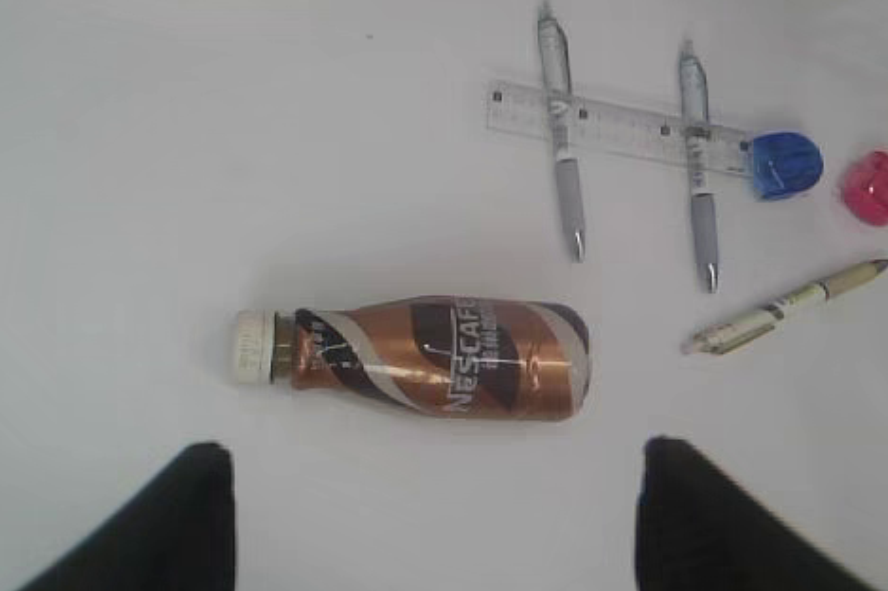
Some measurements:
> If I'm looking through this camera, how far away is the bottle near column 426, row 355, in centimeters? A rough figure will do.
41
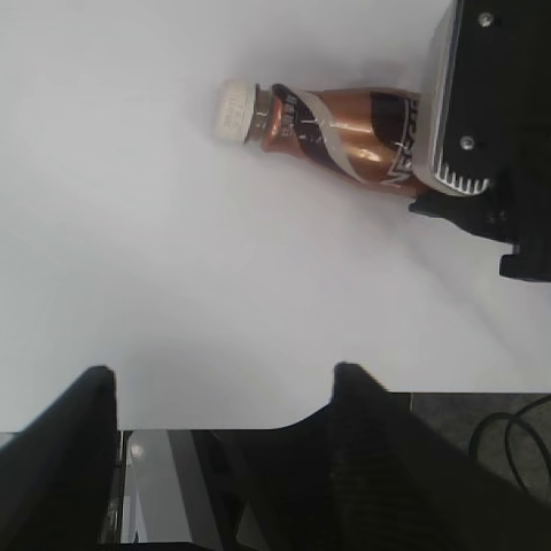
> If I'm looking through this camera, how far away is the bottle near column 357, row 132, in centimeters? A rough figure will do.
30
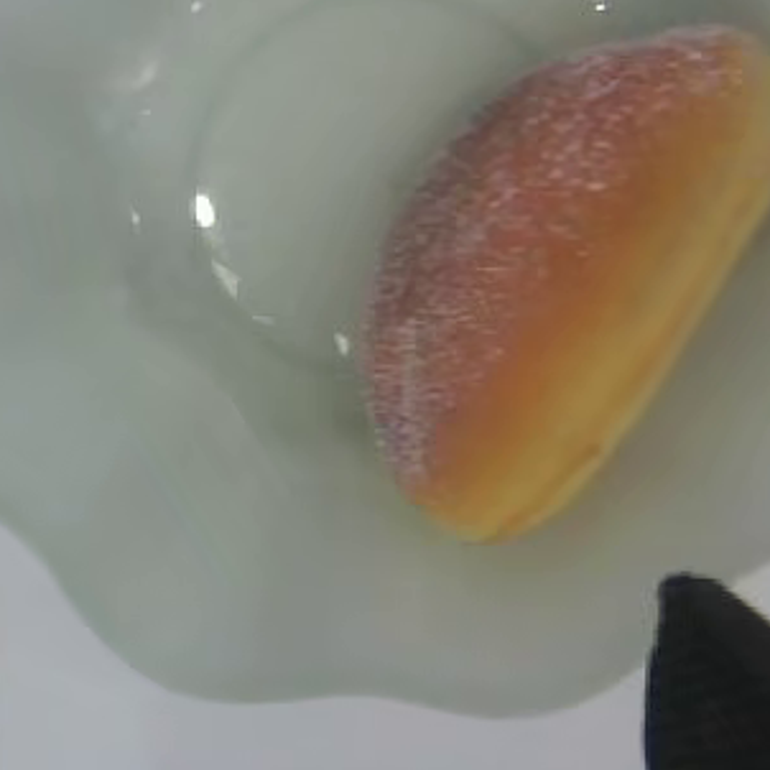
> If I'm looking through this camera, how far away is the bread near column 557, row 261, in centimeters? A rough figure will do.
23
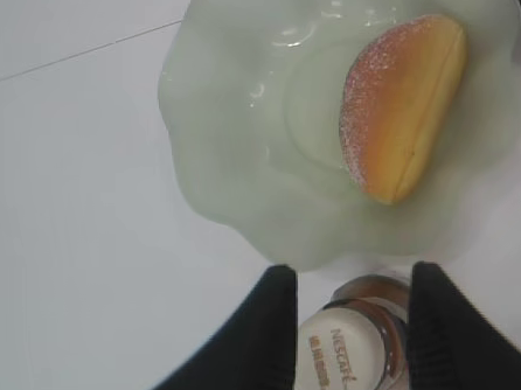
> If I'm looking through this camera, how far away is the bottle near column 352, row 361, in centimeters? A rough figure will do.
19
